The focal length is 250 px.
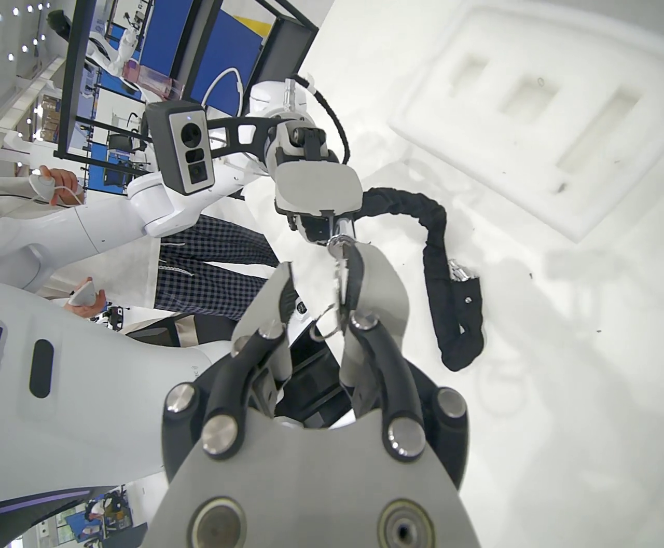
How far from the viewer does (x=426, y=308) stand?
0.378 meters

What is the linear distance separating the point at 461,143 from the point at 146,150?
441.9cm

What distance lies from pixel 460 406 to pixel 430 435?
1.1 centimetres

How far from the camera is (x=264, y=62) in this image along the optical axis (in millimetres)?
1142

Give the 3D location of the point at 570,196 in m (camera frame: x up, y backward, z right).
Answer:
(0.067, -0.241, 0.263)

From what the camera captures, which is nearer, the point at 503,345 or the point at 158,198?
the point at 503,345

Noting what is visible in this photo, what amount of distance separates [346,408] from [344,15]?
43.04 inches

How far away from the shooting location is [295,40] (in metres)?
0.975

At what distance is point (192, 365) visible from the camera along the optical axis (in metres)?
0.440

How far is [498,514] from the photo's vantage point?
28.3 cm

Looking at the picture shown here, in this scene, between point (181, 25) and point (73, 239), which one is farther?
point (181, 25)

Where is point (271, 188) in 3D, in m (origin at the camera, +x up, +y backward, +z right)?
(0.198, -0.684, -0.144)

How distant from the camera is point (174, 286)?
2.703ft

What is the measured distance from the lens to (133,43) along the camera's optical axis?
1835mm

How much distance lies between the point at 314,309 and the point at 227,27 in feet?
6.393

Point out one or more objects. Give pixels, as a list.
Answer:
- key (340, 245)

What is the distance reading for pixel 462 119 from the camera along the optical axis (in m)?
0.323
